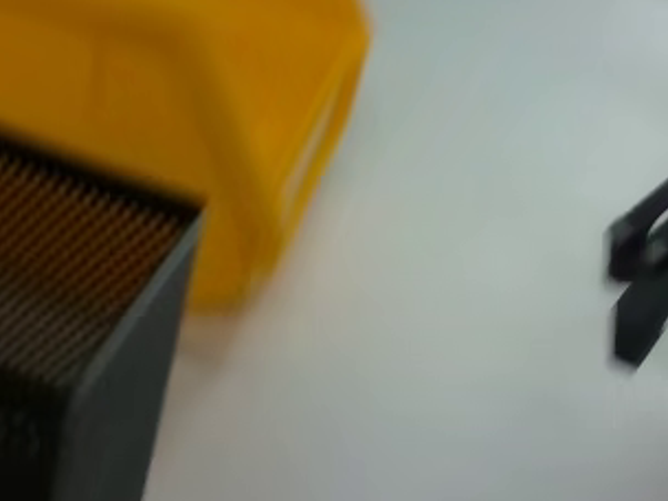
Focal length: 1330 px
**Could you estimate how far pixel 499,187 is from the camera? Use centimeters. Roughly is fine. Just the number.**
55

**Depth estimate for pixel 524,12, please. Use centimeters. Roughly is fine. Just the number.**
70

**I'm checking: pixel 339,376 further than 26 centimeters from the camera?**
yes

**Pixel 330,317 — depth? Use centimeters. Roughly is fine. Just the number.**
46

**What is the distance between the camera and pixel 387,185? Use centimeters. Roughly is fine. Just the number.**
53

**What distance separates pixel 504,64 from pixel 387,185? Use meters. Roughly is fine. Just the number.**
0.14

